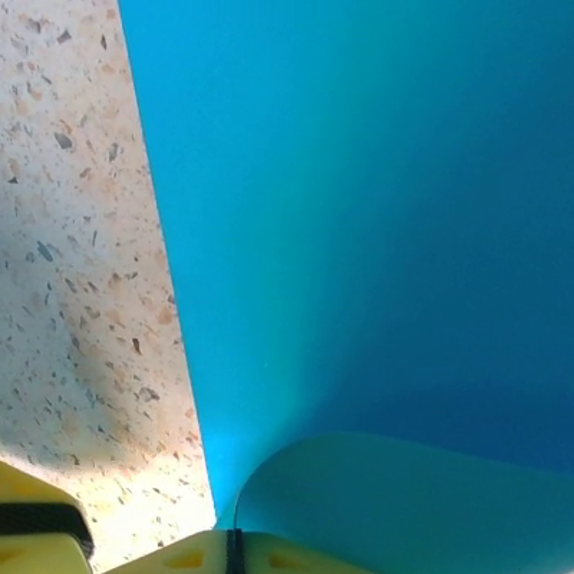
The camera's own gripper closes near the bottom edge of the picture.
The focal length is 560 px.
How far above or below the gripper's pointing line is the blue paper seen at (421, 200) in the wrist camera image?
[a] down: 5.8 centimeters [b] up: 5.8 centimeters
b
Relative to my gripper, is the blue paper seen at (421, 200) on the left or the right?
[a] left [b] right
b
